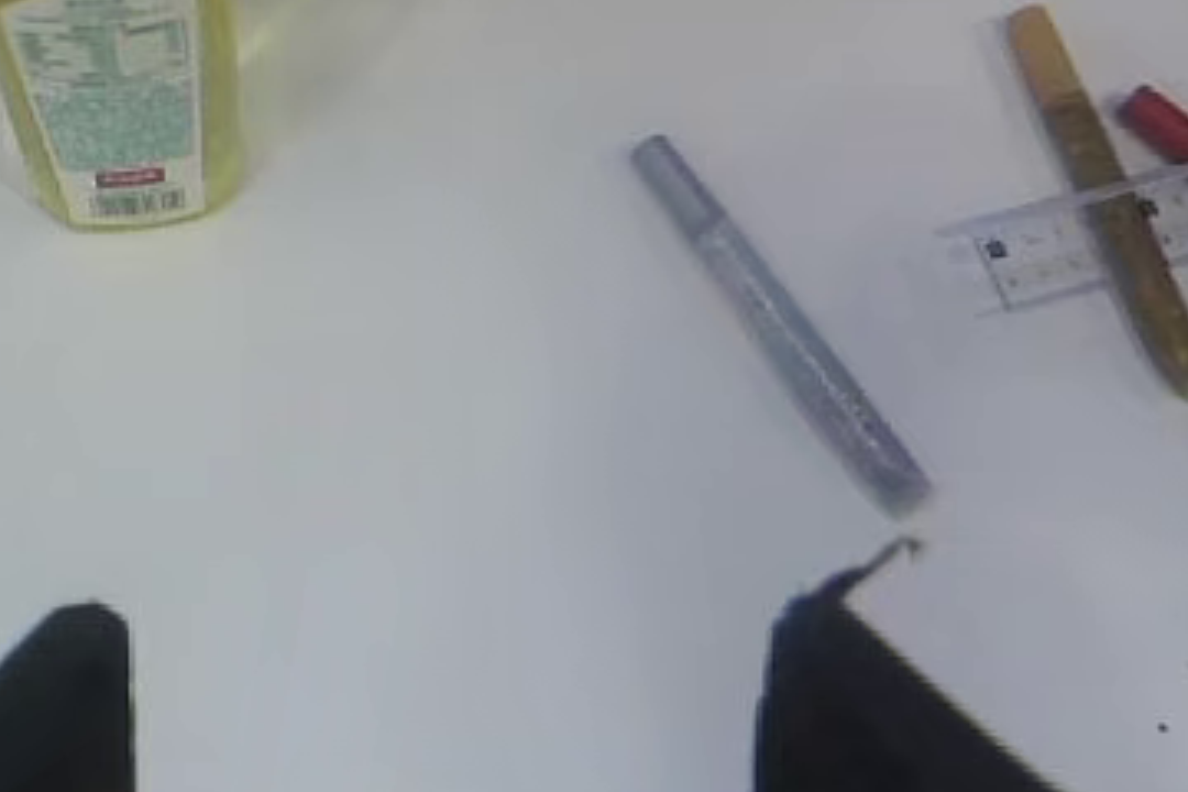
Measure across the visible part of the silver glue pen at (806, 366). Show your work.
True size ≈ 12.9 cm
Opposite edges: (640, 144), (913, 509)
Size in pixels = sqrt((913 - 640)^2 + (509 - 144)^2) = 456 px
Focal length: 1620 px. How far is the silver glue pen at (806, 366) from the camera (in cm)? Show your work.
Depth = focal length * true size / size in pixels = 1620 * 12.9 / 456 = 45.8 cm
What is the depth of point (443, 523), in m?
0.44
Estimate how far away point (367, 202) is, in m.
0.47
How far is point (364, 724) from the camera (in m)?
0.41
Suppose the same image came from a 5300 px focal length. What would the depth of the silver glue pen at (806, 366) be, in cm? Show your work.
Depth = focal length * true size / size in pixels = 5300 * 12.9 / 456 = 149.9 cm
